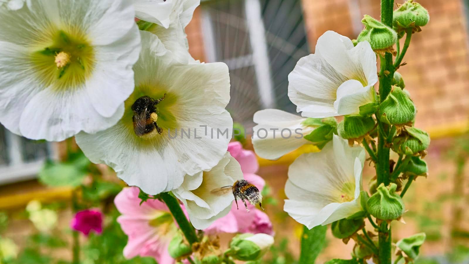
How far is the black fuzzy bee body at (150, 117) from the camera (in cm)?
26.9
